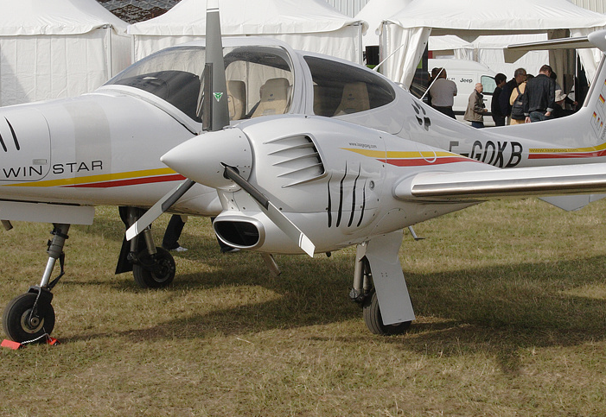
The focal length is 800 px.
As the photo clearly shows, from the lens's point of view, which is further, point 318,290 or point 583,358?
point 318,290

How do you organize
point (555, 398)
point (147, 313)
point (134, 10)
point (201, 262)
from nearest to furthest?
1. point (555, 398)
2. point (147, 313)
3. point (201, 262)
4. point (134, 10)

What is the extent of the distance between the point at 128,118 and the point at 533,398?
3375 millimetres

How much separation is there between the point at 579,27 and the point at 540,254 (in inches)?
261

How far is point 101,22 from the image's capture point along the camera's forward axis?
14722mm

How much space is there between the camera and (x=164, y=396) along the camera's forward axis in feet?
15.9

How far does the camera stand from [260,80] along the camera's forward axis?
19.9 ft

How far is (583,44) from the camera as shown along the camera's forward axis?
8.27 meters

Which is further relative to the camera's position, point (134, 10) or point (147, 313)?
point (134, 10)

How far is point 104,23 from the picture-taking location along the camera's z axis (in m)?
14.6

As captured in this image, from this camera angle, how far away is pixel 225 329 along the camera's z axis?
627 cm

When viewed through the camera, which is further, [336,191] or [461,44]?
[461,44]

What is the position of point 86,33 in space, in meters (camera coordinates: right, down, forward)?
(-3.99, -3.24, 14.55)

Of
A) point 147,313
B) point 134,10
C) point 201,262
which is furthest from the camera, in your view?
point 134,10

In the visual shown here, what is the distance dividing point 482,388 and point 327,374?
0.97m

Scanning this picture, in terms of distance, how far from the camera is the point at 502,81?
53.7 ft

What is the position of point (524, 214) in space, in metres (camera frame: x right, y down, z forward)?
(3.15, 0.08, 11.35)

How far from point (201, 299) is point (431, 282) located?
2.20 m

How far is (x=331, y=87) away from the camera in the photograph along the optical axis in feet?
20.5

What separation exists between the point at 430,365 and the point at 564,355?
0.99 metres

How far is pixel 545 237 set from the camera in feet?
32.1

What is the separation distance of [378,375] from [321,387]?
1.45 ft

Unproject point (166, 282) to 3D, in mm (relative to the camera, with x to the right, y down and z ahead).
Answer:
(-1284, 694, 7578)
